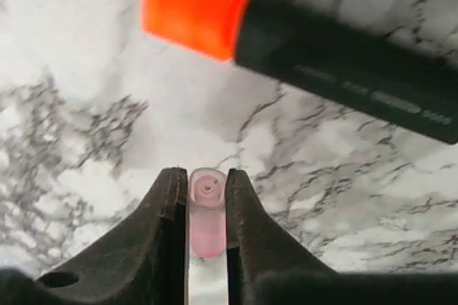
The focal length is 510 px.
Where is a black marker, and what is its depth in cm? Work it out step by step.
Pixel: (354, 66)
Endpoints: (297, 87), (325, 13)
Span in pixels = sqrt((325 - 297)**2 + (87 - 13)**2) = 79 px
Actual span ~ 2.4 cm
Distance = focal length * actual span / span in pixels = 510 * 2.4 / 79 = 15.5 cm
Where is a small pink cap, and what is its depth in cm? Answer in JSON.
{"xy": [206, 218], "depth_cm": 13.9}
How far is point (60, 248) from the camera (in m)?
0.40
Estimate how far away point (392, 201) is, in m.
0.20
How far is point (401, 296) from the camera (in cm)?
3.3
